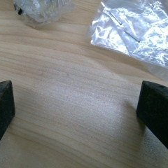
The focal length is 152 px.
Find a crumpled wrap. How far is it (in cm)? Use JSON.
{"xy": [41, 10], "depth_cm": 12.4}
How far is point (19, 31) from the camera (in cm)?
13.3
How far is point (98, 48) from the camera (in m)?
0.125
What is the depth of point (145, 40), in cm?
12.3
